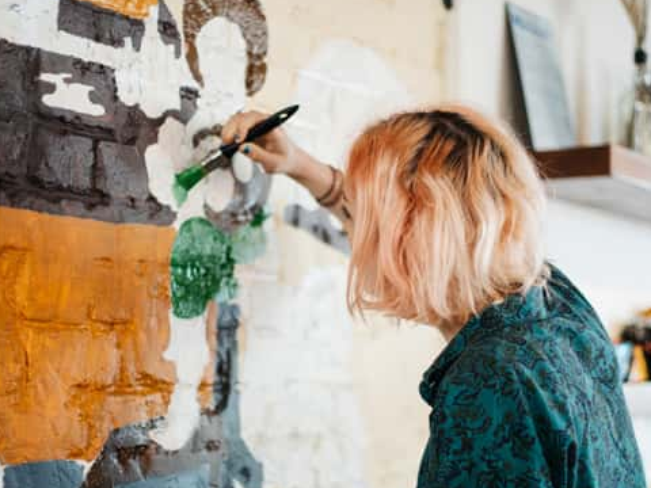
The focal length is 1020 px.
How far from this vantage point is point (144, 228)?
163 centimetres

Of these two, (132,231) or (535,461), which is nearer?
(535,461)

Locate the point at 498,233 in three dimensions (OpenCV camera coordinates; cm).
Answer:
(24, -1, 142)

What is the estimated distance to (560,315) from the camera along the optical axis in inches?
56.0

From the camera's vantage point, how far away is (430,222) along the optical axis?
1406 millimetres

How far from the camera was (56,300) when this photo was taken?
4.86 ft

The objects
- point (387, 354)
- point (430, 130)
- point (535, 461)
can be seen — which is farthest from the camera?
point (387, 354)

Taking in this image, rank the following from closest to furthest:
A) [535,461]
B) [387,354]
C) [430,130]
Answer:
[535,461], [430,130], [387,354]

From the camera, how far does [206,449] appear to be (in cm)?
170

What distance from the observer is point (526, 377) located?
124 centimetres

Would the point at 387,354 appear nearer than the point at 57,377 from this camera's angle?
No

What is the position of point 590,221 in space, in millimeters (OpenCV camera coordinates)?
(735, -62, 2856)

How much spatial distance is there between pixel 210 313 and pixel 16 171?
1.42 ft

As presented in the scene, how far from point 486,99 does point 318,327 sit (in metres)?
0.80

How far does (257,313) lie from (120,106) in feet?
1.46

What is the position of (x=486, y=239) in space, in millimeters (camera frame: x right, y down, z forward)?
(218, -6, 1395)

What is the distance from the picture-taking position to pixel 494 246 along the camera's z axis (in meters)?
1.41

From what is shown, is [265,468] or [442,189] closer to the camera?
[442,189]

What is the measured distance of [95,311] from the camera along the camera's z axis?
1.54 m

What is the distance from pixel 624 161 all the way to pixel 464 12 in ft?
1.66

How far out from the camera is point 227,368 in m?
1.75

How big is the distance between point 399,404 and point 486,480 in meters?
0.91

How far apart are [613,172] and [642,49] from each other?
71 centimetres
